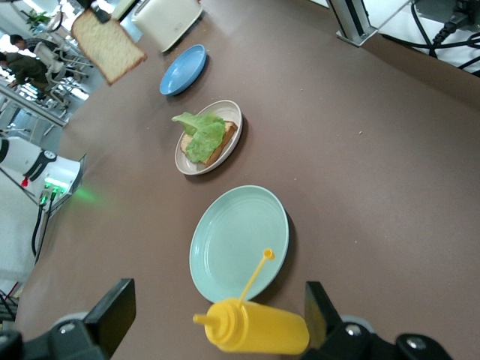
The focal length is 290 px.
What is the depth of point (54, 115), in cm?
164.8
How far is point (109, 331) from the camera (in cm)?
12.0
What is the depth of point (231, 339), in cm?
26.2
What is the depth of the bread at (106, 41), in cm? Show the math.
Real span ~ 12.7 cm
Opposite edges: (87, 57), (123, 28)
Span in the image = sqrt((123 - 87)**2 + (57 - 28)**2) = 46 px
Distance from the camera = focal length * real span / span in the image = 290 * 12.7 / 46 = 80.1 cm
